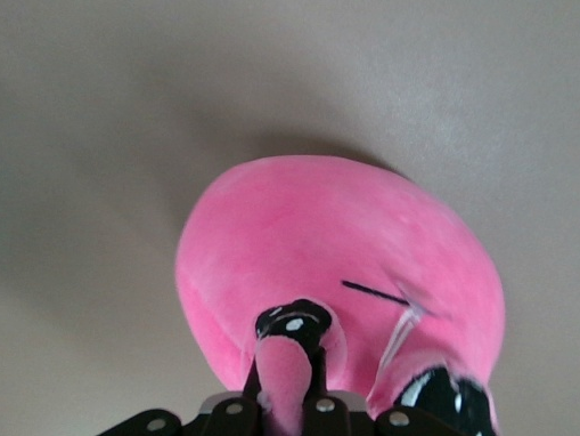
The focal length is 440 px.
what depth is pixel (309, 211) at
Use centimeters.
20.6 cm
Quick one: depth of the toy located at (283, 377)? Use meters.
0.128 m
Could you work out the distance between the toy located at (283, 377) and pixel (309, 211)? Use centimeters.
9.3 cm
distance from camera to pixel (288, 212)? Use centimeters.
20.5 cm
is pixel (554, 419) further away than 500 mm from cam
no
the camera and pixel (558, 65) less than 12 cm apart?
no
